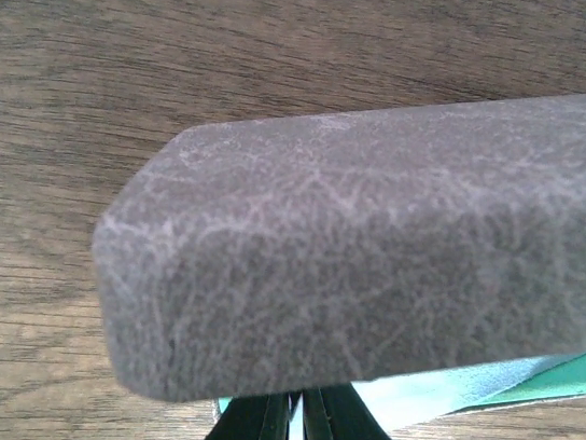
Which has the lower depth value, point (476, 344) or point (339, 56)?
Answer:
Point (476, 344)
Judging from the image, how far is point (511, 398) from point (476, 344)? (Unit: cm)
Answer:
12 centimeters
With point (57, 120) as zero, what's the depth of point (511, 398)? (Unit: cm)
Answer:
2 centimeters
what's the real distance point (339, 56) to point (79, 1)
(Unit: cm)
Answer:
7 centimeters
